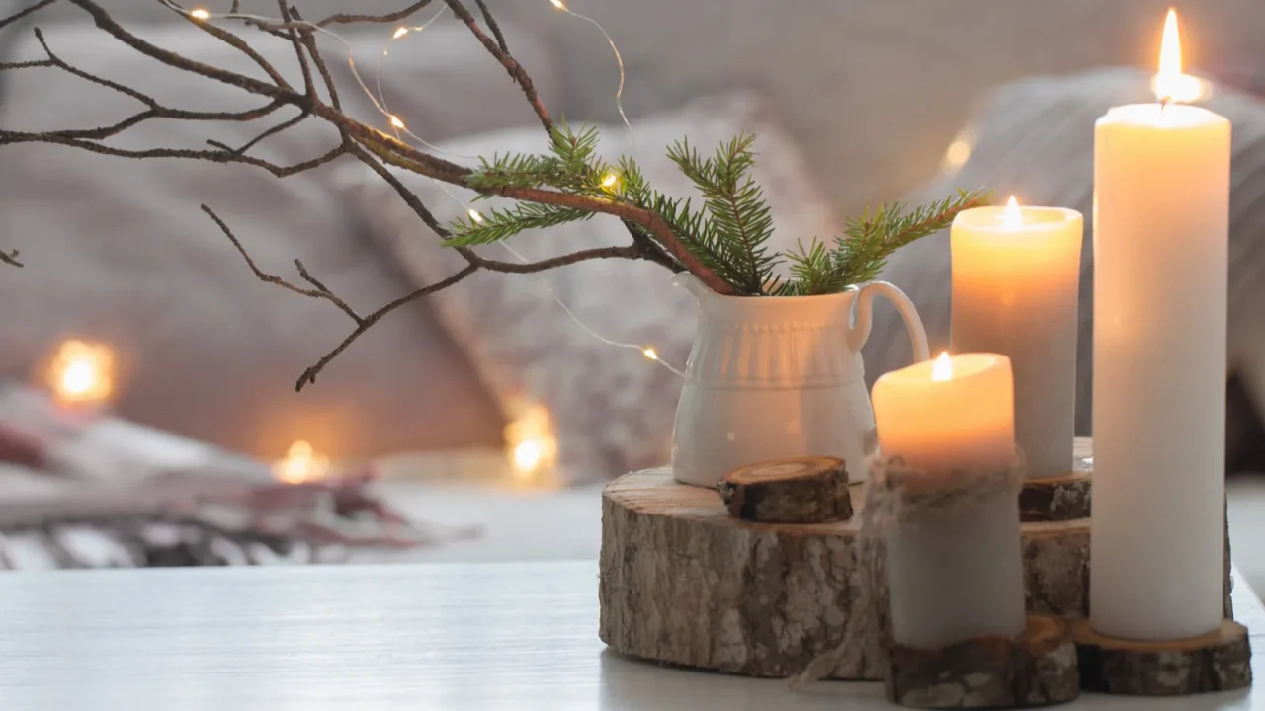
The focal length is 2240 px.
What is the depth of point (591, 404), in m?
2.075
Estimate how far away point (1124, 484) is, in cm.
94.7
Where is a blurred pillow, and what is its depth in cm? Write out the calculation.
Position in the image: (599, 292)
Edge pixels: (477, 364), (796, 152)
Size in the image = √((796 - 477)² + (364 - 152)²) = 383 px
Actual size ≈ 36.4 cm
Distance from the camera = focal length · actual size / size in the image = 2240 · 36.4 / 383 = 212.9 cm
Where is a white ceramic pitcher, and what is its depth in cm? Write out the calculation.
Position in the image: (778, 379)
Edge pixels: (672, 443), (912, 306)
Size in the image = √((912 - 672)² + (443 - 306)²) = 276 px
Actual size ≈ 13.3 cm
Distance from the camera = focal length · actual size / size in the image = 2240 · 13.3 / 276 = 107.9 cm
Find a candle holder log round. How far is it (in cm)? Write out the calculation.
Position in the image: (769, 581)
Edge pixels: (602, 577), (1084, 585)
Size in the image = √((1084 - 602)² + (585 - 577)²) = 482 px
Actual size ≈ 21.7 cm
Distance from the camera = focal length · actual size / size in the image = 2240 · 21.7 / 482 = 100.8 cm
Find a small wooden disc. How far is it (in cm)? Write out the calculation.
Position in the image: (988, 671)
Edge pixels: (885, 683), (1074, 661)
Size in the image = √((1074 - 885)² + (683 - 661)²) = 190 px
Actual size ≈ 8.0 cm
Distance from the camera = focal length · actual size / size in the image = 2240 · 8.0 / 190 = 94.3 cm
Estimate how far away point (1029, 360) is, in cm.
101.9
